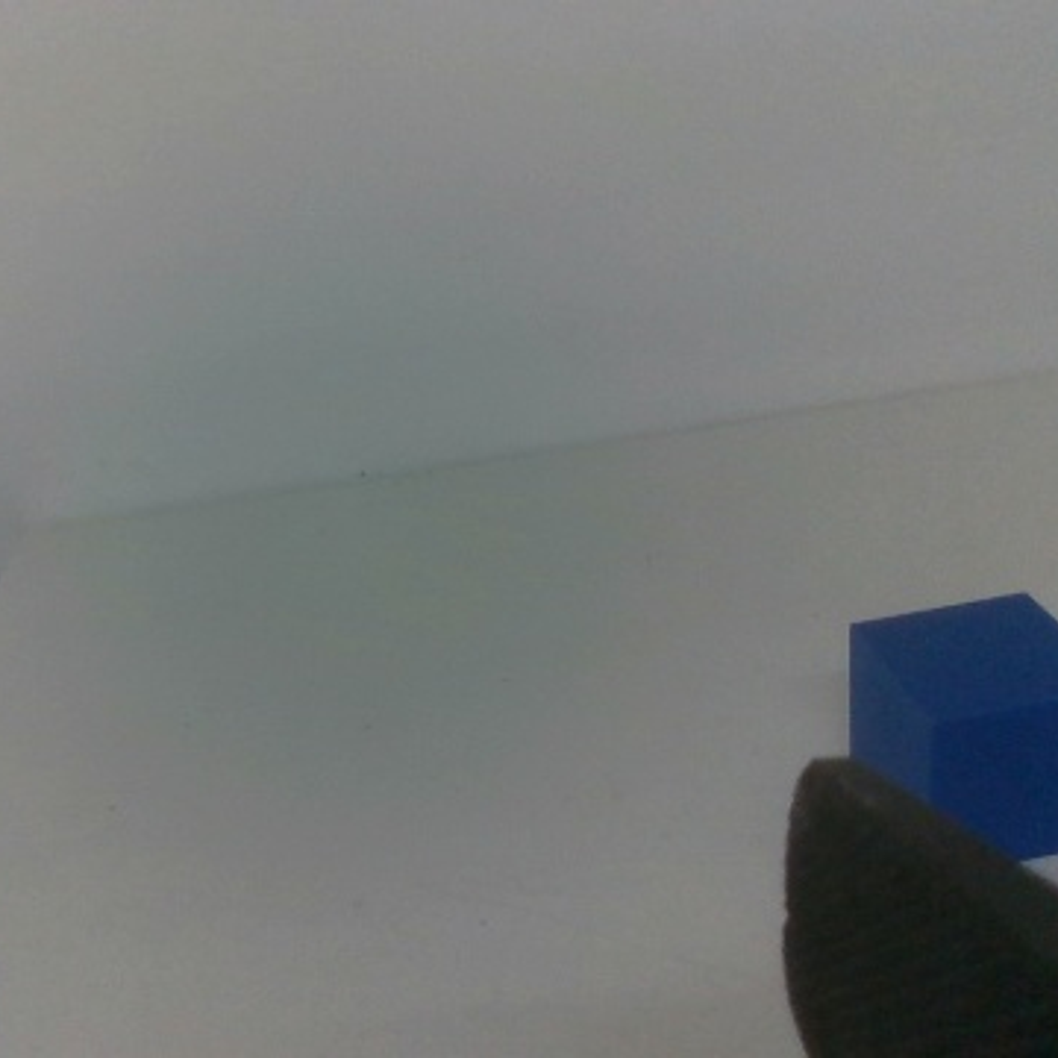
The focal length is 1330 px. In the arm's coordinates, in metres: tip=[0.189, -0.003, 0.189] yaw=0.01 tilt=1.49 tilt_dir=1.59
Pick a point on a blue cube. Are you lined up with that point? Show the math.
Blue cube: pixel (988, 721)
Spot straight below the gripper: below the image
Gap right in the image: about 0.140 m
Gap up in the image: about 0.182 m
Image right, in the arm's axes = (cos(yaw), sin(yaw)) = (cos(0.01), sin(0.01)) = (1.000, 0.010)
Image up, in the arm's axes = (-sin(yaw), cos(yaw)) = (-0.010, 1.000)
Move = gap right * image right + gap up * image up = 0.140 * (1.000, 0.010) + 0.182 * (-0.010, 1.000) = (0.138, 0.183) m
Target = tip + move = (0.189, -0.003) + (0.138, 0.183) = (0.327, 0.180) m
Distance to move = sqrt(0.138^2 + 0.183^2) = 0.229 m
Lined up (within 0.02 m)? 0.229 >= 0.02, so no
